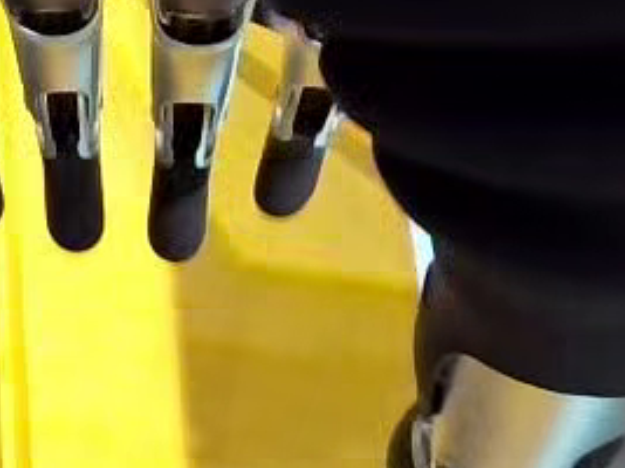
Operator: Distance of the surface at x=169, y=324 from the lens, in m?
Robot: around 0.492 meters
Operator: Camera-to-surface at x=555, y=143 range, in m?
Robot: around 0.086 meters
Operator: Work out which of the surface at x=385, y=127 and the surface at x=272, y=204 is closer to the camera.
Robot: the surface at x=385, y=127
Operator: What's the camera depth reading for the surface at x=623, y=223, in m?
Robot: around 0.099 meters
Operator: distance from camera to the surface at x=43, y=265, in m?
Robot: around 0.446 meters
Operator: Could you estimate how far the surface at x=574, y=394 is from the camera, in m?
Robot: around 0.168 meters
